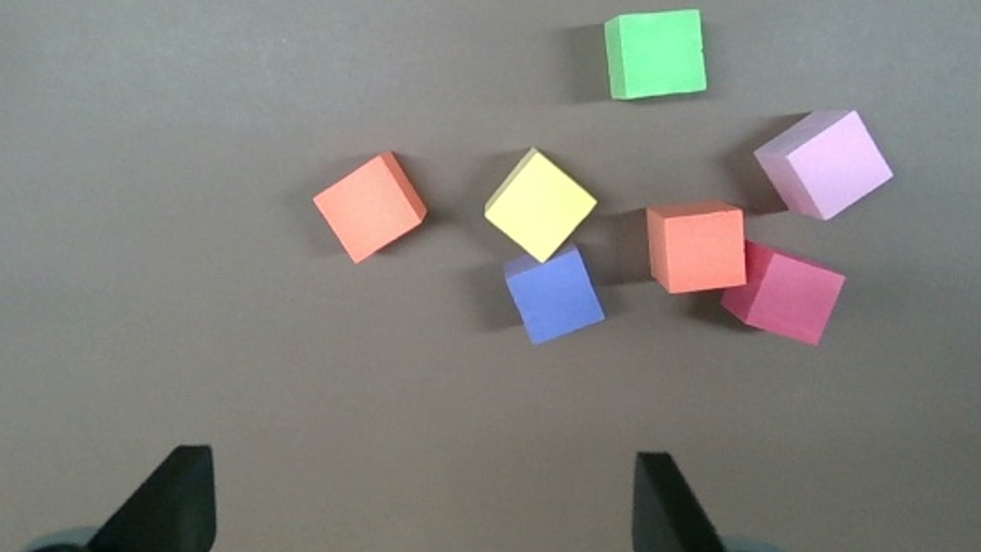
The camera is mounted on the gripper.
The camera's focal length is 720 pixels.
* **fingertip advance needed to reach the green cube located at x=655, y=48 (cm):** 37
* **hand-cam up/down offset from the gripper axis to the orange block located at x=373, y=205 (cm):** up: 4
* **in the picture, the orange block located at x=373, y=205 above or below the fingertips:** above
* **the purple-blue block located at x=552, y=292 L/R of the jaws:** right
